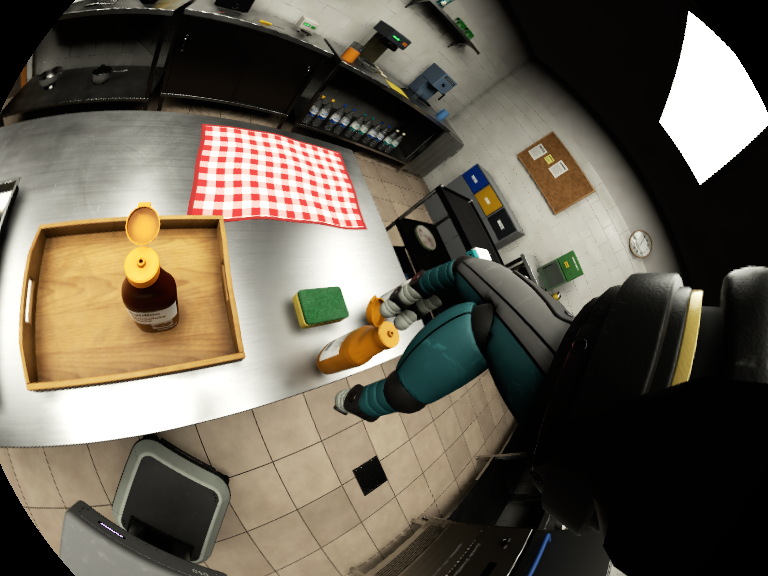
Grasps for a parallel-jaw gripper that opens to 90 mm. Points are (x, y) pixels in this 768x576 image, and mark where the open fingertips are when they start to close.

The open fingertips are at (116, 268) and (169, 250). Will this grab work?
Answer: Yes

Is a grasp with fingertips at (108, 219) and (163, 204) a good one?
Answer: No

